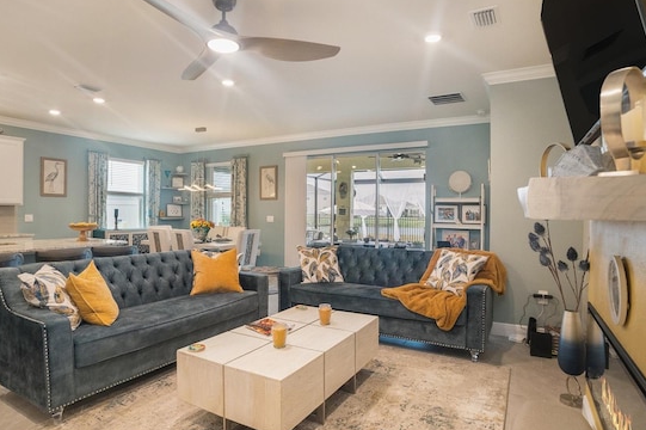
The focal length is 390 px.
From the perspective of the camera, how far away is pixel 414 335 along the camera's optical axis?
11.3 feet

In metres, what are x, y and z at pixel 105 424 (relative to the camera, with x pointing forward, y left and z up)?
(2.26, 1.28, -1.23)

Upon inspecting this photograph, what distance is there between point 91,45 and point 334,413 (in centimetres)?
350

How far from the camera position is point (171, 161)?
333 inches

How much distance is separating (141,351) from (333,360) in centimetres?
140

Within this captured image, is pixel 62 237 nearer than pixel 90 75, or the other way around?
pixel 90 75

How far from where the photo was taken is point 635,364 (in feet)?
3.91

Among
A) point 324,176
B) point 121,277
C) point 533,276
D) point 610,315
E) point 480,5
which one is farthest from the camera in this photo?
point 324,176

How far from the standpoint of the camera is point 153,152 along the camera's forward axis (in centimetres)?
807

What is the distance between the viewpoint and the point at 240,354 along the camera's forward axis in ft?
7.29

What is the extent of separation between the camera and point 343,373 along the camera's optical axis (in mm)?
2458

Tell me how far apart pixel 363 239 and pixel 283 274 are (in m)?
2.74

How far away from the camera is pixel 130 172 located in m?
7.70

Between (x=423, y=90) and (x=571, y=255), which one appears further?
(x=423, y=90)

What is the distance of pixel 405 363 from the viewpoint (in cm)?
321

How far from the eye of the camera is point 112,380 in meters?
2.55

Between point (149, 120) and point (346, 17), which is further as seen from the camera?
point (149, 120)

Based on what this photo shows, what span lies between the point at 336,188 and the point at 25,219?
5028 millimetres

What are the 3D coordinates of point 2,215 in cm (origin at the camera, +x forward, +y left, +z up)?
(530, 439, -1)

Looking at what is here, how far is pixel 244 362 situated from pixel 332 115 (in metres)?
4.28

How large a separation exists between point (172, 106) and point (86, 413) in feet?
12.9

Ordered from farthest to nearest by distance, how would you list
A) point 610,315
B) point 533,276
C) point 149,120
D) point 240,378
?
point 149,120 → point 533,276 → point 240,378 → point 610,315

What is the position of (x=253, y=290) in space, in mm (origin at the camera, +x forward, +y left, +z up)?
(3869, 695, -761)
